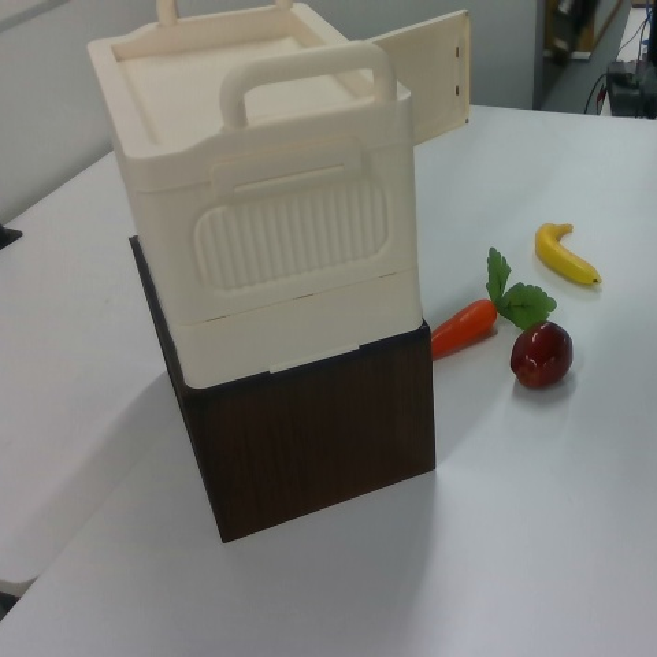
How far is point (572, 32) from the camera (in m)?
1.02
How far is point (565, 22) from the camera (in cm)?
99.5
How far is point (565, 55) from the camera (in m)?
1.07
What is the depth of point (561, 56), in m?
1.07
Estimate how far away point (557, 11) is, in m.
0.99
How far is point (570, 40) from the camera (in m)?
1.03
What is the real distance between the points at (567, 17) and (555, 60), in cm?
9.3
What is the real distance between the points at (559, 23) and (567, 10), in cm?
2.4
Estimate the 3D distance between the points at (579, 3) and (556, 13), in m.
0.03
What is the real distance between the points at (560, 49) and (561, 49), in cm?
0.2
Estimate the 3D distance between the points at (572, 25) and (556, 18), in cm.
2.4
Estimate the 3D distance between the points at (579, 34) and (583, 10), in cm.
4.5
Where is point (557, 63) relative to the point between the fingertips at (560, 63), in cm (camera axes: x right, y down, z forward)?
-0.4, 0.2, -0.6
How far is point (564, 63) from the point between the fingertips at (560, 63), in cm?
1.2
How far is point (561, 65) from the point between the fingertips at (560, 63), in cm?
1.4
